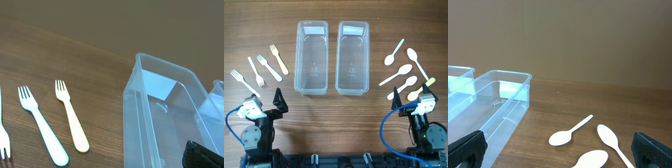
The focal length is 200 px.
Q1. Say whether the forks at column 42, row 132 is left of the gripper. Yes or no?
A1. Yes.

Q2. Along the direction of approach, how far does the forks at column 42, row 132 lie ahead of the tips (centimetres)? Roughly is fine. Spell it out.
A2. Sixteen centimetres.

